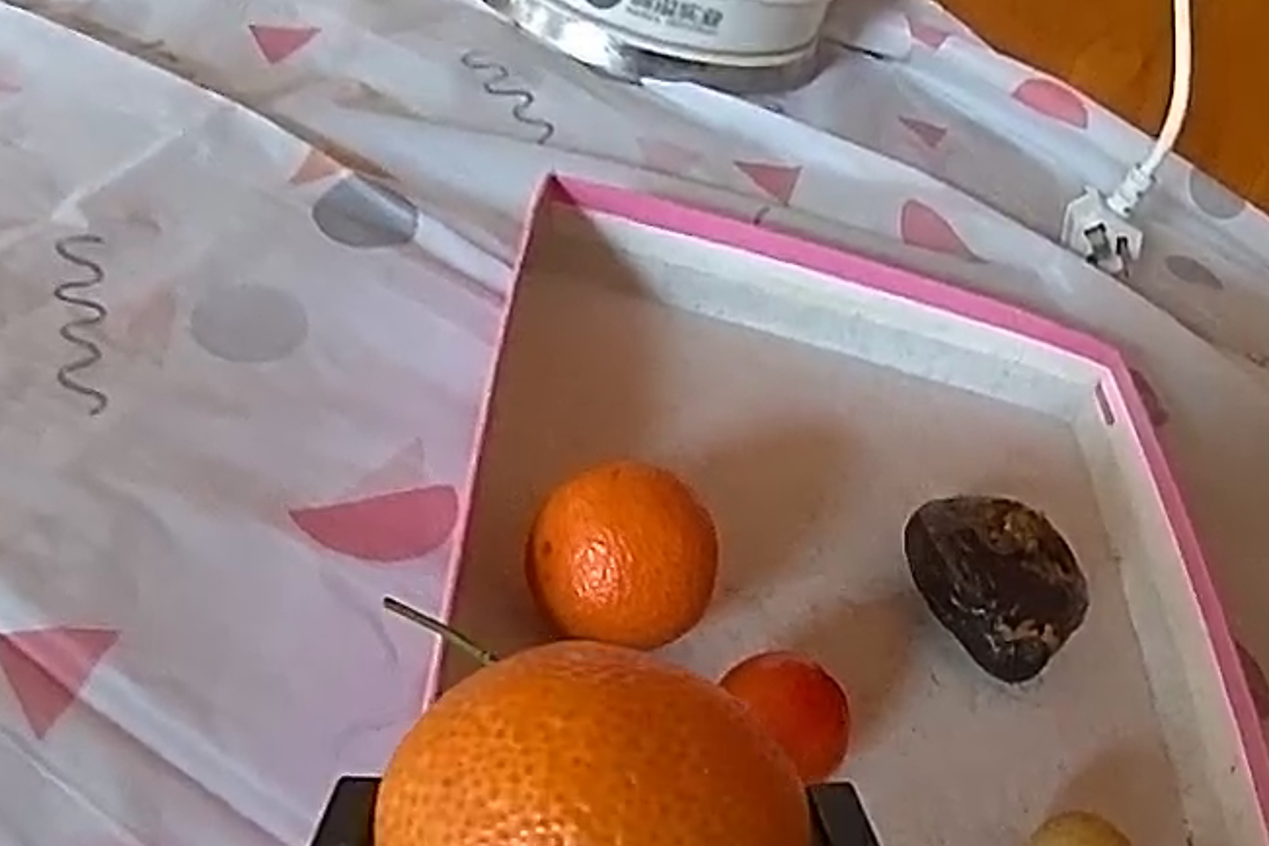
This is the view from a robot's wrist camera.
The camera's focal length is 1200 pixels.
A crop window is centered on the orange at x=593, y=841. To re-center it on the dark lumpy fruit at x=993, y=568, which way should it slide, right or left?
[A] right [B] left
A
If someone denied that the orange at x=593, y=841 is nearer the camera than the dark lumpy fruit at x=993, y=568, would they be right or wrong?
[A] wrong [B] right
A
Which way should I push the dark lumpy fruit at x=993, y=568 to get it closer to the orange at x=593, y=841: right or left, from the camera's view?
[A] right [B] left
B
